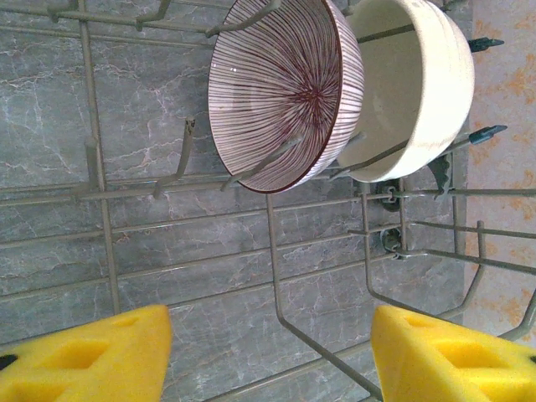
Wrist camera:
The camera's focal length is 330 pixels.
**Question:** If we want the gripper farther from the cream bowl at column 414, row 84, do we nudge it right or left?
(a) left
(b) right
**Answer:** (a)

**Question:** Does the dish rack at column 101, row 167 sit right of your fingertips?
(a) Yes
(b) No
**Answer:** (b)

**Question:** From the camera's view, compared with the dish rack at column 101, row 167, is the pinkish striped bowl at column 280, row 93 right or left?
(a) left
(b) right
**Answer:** (b)

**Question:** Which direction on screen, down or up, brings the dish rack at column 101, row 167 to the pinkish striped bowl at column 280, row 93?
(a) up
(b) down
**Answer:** (a)

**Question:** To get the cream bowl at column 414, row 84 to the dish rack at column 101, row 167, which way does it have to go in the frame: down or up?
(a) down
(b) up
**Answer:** (a)

